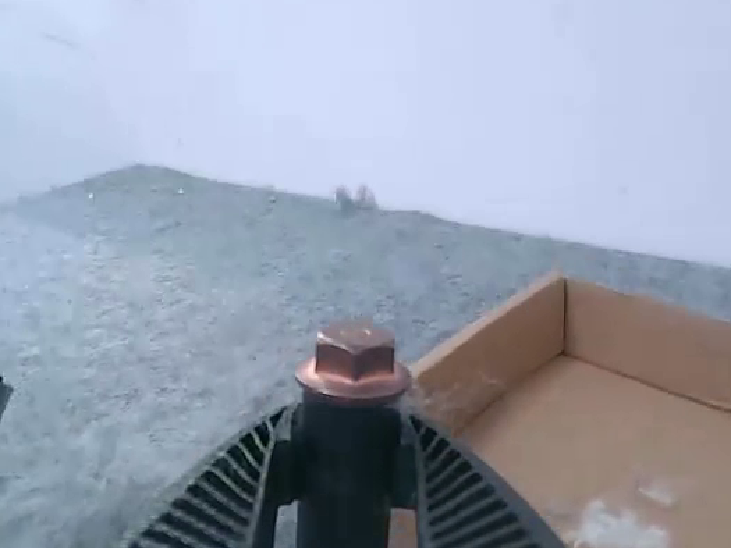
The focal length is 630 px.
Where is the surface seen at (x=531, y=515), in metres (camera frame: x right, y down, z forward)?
(0.024, 0.035, 0.089)

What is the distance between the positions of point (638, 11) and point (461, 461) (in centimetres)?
34.2

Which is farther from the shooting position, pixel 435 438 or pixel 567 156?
pixel 567 156

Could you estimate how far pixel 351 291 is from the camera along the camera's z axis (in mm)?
371

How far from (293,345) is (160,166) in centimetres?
39.7

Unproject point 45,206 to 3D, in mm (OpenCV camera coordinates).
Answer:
(-271, -57, 546)

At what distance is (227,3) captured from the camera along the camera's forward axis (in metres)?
0.53

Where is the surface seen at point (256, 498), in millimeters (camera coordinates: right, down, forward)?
(-16, 34, 94)

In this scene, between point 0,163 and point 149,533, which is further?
point 0,163

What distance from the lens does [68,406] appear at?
0.28 m

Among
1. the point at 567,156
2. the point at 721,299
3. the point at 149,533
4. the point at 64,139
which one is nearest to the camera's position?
the point at 149,533

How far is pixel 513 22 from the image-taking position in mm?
399

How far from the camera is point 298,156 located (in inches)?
21.22

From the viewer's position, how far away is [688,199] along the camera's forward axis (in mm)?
374

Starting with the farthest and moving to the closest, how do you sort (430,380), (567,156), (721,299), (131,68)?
1. (131,68)
2. (567,156)
3. (721,299)
4. (430,380)

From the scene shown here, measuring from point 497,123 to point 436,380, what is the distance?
0.833ft

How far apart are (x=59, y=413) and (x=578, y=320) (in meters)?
0.23

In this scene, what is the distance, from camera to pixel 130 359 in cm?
31.8

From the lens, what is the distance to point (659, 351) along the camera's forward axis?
0.26 metres

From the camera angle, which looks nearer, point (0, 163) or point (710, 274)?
point (710, 274)

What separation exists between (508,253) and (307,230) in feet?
0.50

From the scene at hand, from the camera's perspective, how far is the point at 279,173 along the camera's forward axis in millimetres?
557

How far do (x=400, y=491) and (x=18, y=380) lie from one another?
25.5 cm
